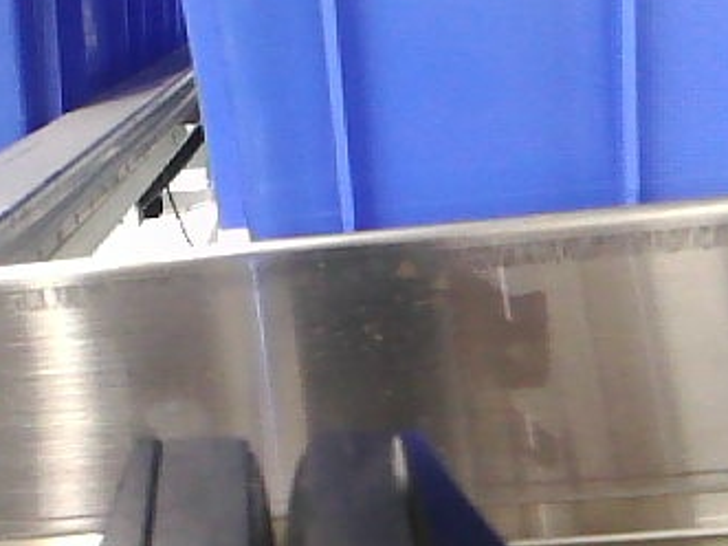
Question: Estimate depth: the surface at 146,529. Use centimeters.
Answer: Its depth is about 9.3 centimeters.

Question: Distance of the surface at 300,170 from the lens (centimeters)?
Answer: I'd say 27.1 centimeters.

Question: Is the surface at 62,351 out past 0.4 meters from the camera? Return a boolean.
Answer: false

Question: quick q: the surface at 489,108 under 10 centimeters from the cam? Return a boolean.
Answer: false

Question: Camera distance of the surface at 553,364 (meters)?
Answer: Roughly 0.249 meters.

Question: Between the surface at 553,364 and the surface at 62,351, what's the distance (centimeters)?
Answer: Best guess: 10.8 centimeters.

